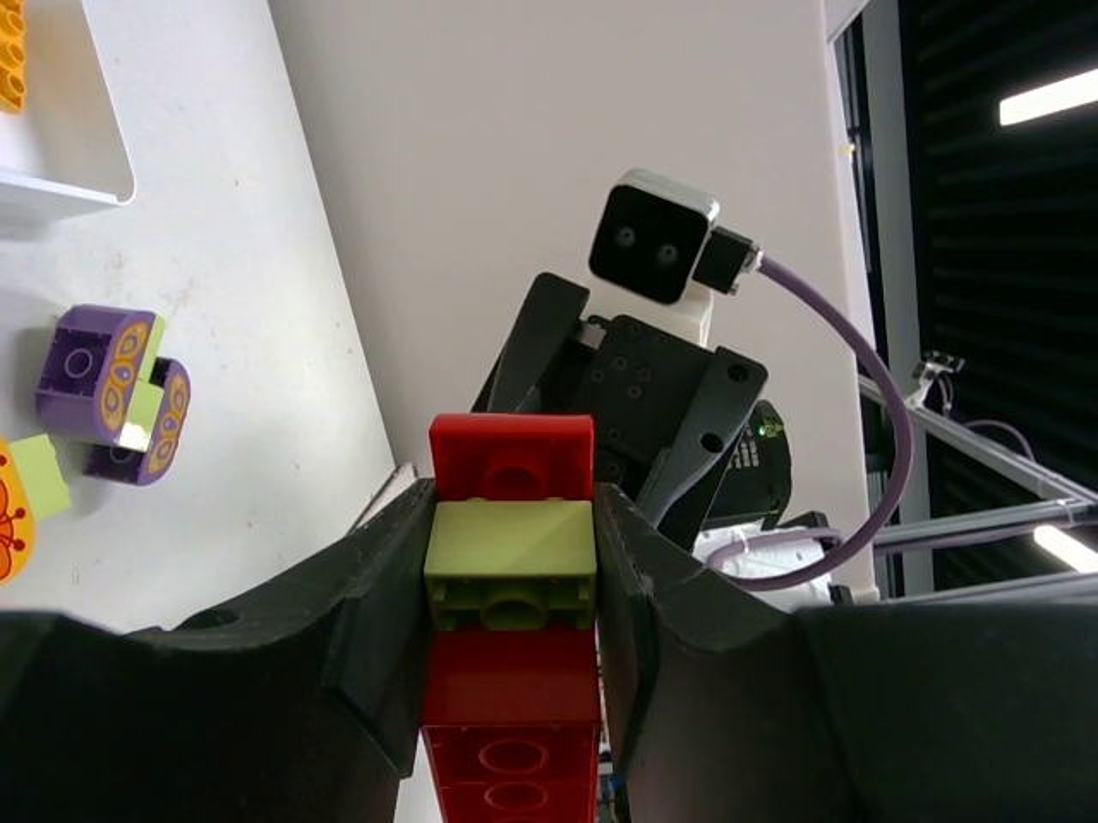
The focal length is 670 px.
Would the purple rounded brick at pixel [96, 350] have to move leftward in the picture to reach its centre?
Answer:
No
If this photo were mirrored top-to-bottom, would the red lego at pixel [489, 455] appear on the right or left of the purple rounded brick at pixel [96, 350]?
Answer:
Right
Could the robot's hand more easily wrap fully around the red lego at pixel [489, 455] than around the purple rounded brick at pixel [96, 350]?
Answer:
Yes
